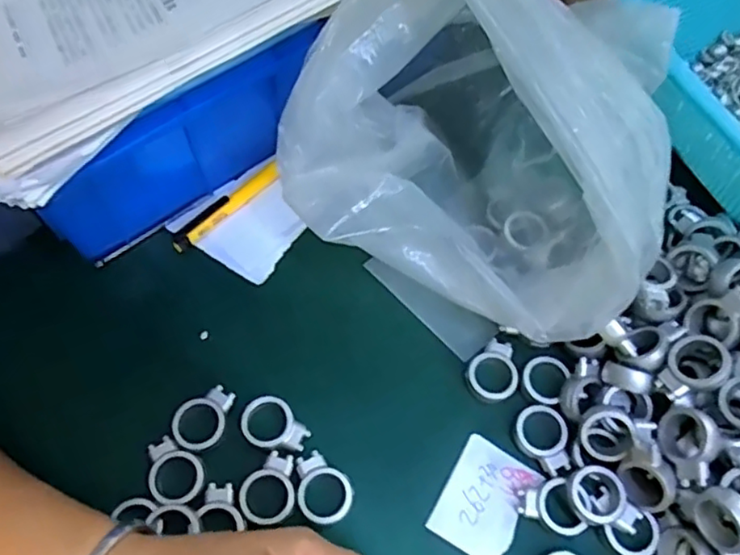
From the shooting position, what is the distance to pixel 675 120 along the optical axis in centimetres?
38.6

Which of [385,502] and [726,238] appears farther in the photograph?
[726,238]

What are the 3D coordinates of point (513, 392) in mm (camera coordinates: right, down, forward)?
(74, 59, 321)

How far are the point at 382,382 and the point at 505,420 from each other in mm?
67

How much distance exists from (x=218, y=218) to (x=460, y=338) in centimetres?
15.6

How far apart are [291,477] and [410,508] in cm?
6.0

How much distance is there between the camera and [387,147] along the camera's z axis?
0.297 metres

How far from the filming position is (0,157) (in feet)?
0.863

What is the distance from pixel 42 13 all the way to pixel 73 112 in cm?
7.5

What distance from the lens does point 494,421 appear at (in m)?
0.322

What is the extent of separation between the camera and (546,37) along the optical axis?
8.98 inches

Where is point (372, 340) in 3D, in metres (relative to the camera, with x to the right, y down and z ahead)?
(0.002, 0.035, 0.344)

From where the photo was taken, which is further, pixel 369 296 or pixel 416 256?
pixel 369 296

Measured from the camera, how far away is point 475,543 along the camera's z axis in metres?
0.295

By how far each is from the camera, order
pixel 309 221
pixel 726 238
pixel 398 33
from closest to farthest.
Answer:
pixel 398 33 < pixel 309 221 < pixel 726 238

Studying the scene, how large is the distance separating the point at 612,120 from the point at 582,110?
14 millimetres

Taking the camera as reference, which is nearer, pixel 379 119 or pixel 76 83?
pixel 76 83

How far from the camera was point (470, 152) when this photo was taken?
1.283ft

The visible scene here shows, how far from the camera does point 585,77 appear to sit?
23.5 centimetres

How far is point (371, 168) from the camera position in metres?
0.289

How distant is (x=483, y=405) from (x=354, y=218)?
0.121 meters

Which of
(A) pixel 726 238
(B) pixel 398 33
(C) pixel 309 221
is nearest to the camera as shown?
(B) pixel 398 33

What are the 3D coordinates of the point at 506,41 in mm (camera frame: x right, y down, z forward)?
(49, -85, 222)
